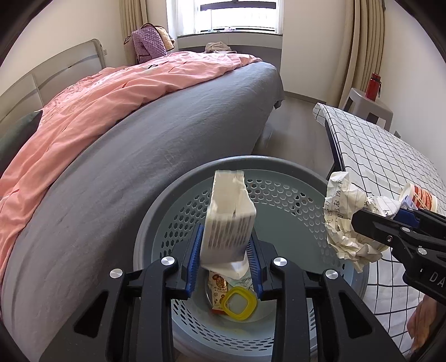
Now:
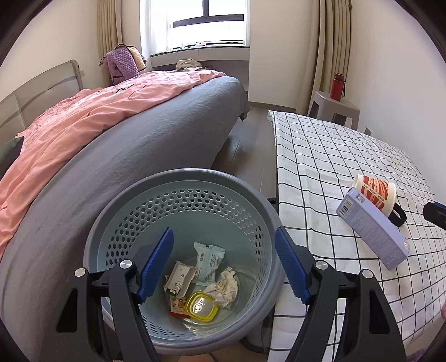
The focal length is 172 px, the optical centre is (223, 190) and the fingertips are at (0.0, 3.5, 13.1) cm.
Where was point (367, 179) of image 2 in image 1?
[417, 189]
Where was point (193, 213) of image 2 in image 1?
[256, 205]
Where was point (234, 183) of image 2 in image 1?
[304, 174]
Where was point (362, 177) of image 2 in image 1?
[413, 186]
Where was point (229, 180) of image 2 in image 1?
[300, 170]
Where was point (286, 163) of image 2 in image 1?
[350, 162]
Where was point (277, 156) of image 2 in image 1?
[342, 154]
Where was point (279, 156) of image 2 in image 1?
[343, 154]
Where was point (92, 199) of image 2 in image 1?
[137, 184]
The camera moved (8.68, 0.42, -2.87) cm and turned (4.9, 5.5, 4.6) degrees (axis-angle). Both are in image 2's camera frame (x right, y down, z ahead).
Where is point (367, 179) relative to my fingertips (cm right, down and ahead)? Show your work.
Match in image 1: (417, 189)
Lens distortion: too large to triangulate
Depth by eye ≈ 21.1 cm
Right of the camera ≈ 23.9 cm
Down from the camera ≈ -1.7 cm
From the fingertips = (right, down, depth) − fingertips = (23.9, -1.7, 21.1) − (0.0, 3.5, 13.1) = (23.9, -5.2, 8.0) cm
Is that point where the fingertips would close? no
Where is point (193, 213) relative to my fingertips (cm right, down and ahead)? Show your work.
Match in image 1: (256, 205)
Lens distortion: small
With the camera's turn undone = (256, 205) rotated by (-4.9, -5.5, -4.6) degrees = (241, 218)
Disparity in x = 241 − 193 = 48 px
Pixels from centre = 241 − 223 = 18 px
Depth = (focal length × move right − pixels from centre × move ahead) ÷ disparity = (172 × 8.68 − 18 × (-2.87)) ÷ 48 = (1492.96 − (-51.66)) ÷ 48 = 1544.62 ÷ 48 = 32.2 cm
Right of the camera = (x − centre x) × depth ÷ focal length = (193 − 223) × 32.2 ÷ 172 = -5.6 cm
Down from the camera = (y − centre y) × depth ÷ focal length = (213 − 190) × 32.2 ÷ 172 = 4.3 cm
From the fingertips = (right, down, depth) − fingertips = (-5.6, 4.3, 32.2) − (0.0, 3.5, 13.1) = (-5.6, 0.8, 19.1) cm
Is that point where the fingertips would close? no
